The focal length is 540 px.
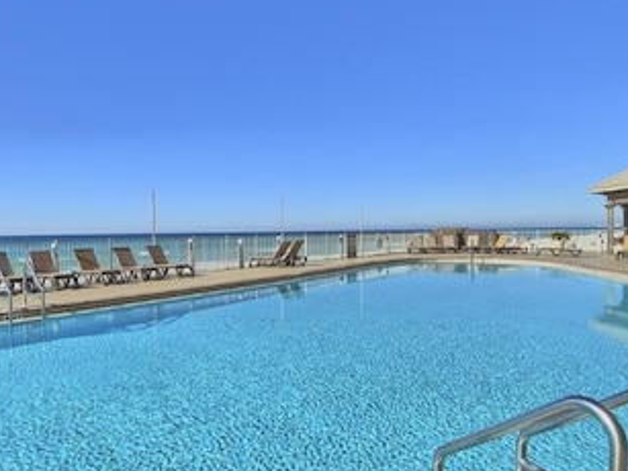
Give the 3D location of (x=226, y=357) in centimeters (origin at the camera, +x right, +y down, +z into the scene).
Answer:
(-121, 165, 722)

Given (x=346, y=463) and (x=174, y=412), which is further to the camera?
(x=174, y=412)

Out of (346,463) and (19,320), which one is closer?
(346,463)

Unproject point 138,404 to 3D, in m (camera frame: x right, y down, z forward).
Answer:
(-1.78, 1.70, 5.32)

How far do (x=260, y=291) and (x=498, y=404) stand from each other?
887 cm

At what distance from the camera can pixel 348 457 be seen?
4123mm

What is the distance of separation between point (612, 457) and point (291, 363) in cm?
570

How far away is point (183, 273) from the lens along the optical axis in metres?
15.2

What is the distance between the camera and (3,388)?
582 centimetres

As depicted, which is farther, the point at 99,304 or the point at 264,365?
the point at 99,304

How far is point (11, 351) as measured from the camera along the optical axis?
24.3 feet

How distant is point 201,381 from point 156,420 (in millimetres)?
1256

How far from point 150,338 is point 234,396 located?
3264mm

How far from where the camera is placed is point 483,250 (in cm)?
2438

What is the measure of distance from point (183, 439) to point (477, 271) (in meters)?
16.2

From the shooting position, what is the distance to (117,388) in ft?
19.2

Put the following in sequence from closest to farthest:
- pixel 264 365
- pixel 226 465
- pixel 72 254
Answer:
pixel 226 465, pixel 264 365, pixel 72 254

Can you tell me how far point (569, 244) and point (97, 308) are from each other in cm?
2178

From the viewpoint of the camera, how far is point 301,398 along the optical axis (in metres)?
5.54

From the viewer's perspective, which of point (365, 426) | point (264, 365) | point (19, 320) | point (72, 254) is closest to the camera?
point (365, 426)

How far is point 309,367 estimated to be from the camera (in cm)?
672

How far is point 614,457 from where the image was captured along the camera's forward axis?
1.41m

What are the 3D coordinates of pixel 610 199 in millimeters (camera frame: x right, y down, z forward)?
(11064, -1306, 20928)
